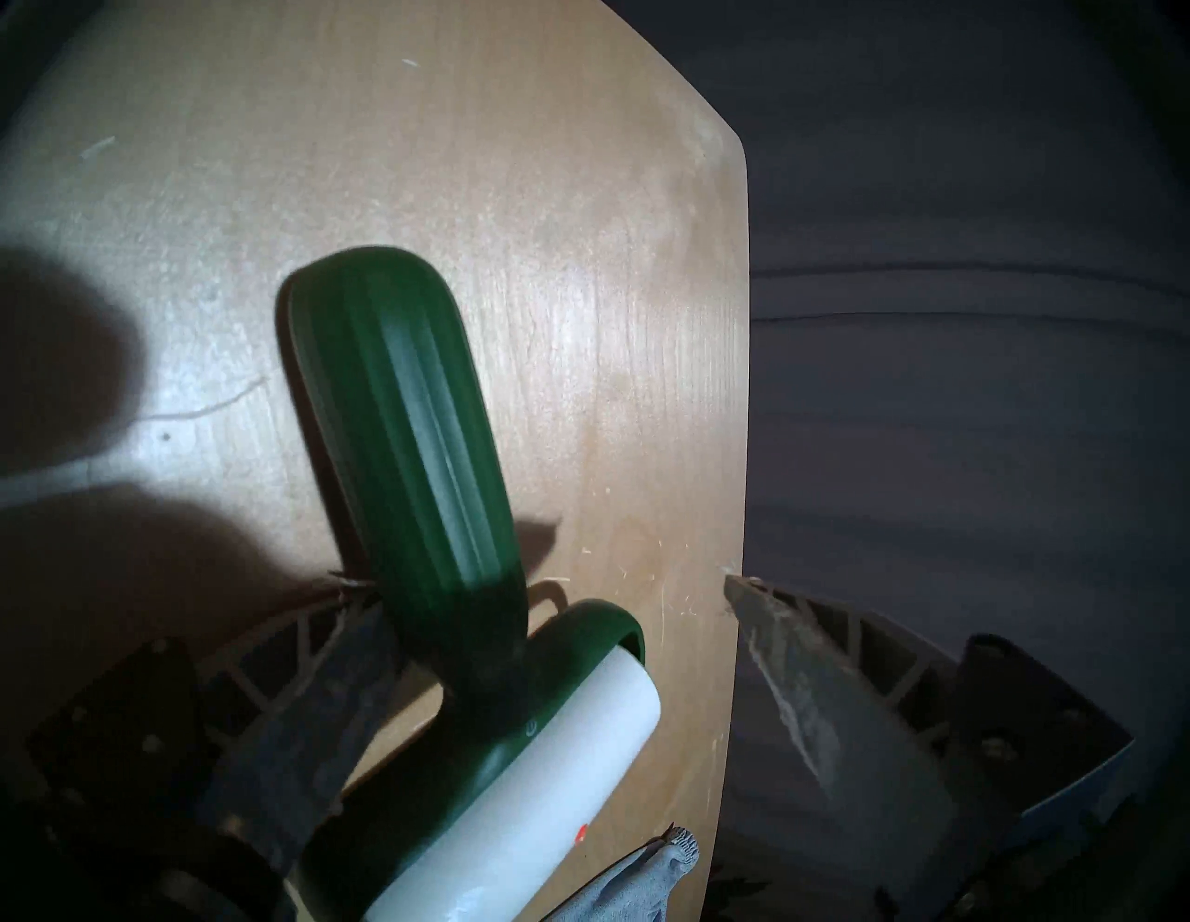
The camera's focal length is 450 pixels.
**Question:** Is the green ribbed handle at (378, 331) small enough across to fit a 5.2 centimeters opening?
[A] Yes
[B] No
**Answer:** A

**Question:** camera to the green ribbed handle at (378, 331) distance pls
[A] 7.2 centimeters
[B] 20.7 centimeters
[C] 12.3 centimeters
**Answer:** A

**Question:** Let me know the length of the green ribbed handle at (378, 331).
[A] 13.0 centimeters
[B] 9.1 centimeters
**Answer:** B

